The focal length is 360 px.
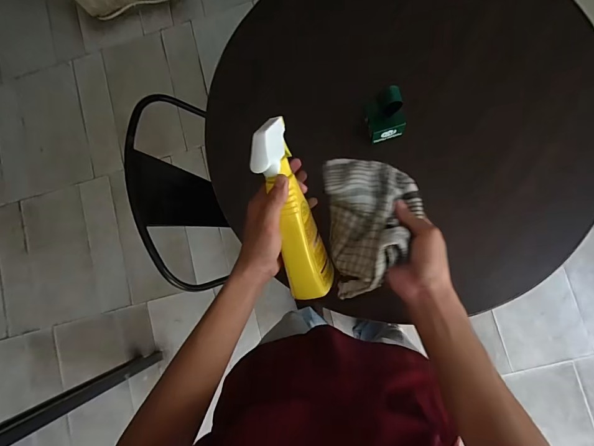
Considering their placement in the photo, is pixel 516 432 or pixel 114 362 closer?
pixel 516 432

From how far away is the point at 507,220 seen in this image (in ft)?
2.084

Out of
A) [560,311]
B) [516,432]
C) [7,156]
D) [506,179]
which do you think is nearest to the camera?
[516,432]

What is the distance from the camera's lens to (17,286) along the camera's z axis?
150.8 cm

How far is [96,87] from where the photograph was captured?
1.572 m

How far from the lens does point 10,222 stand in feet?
5.064

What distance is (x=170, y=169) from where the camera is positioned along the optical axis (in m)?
0.833

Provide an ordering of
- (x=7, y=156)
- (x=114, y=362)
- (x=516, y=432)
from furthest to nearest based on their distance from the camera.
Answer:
(x=7, y=156), (x=114, y=362), (x=516, y=432)

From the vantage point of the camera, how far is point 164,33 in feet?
5.129

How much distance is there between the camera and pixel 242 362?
56.5cm

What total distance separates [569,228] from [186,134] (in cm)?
136.7

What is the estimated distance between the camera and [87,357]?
1.459m

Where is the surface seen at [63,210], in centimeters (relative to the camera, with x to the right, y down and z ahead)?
(-101.8, -5.3, 154.9)

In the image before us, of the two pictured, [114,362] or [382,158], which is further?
[114,362]

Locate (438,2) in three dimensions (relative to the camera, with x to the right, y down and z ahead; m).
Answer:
(0.267, -0.415, 0.668)

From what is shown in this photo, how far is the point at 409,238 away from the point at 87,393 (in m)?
1.084

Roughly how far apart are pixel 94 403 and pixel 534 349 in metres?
1.720

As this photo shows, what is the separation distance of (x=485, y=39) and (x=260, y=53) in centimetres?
42.7

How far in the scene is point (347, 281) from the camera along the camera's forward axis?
473mm

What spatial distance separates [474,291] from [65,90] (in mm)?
1771

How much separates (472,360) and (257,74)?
24.28 inches

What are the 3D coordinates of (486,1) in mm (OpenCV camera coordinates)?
(362, -423, 679)

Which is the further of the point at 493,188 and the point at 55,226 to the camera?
the point at 55,226
